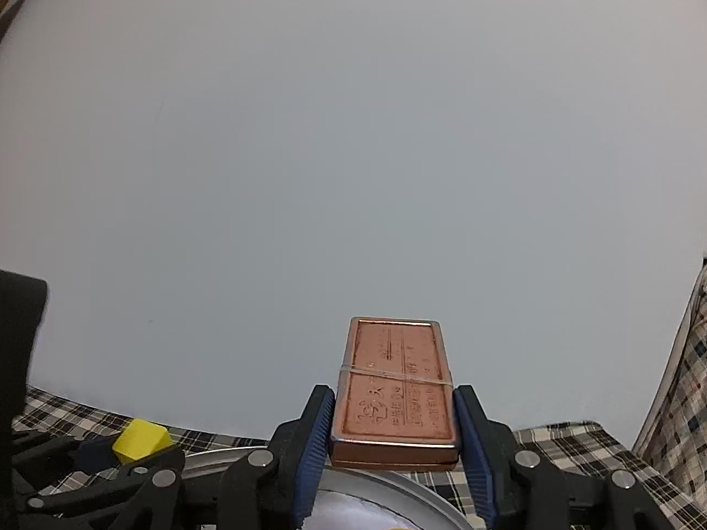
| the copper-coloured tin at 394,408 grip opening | 41 mm |
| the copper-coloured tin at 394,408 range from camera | 113 mm |
